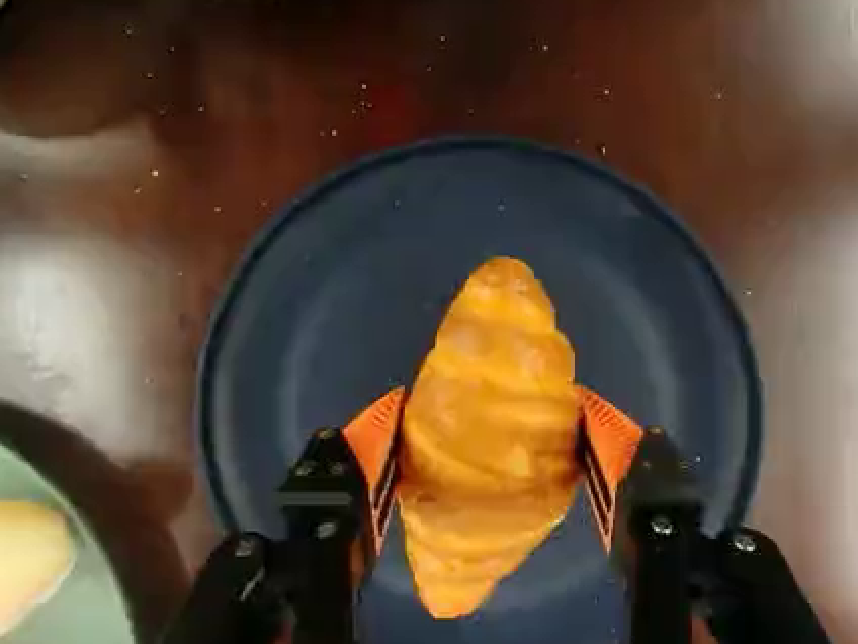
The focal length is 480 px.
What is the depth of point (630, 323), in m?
0.222
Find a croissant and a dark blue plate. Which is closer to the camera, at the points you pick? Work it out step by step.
Croissant: at (490, 422), depth ≈ 15.2 cm
Dark blue plate: at (328, 316), depth ≈ 22.8 cm
Compare the depths: 15.2 < 22.8
Closer: croissant
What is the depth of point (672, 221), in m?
0.205
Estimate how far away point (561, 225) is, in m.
0.217
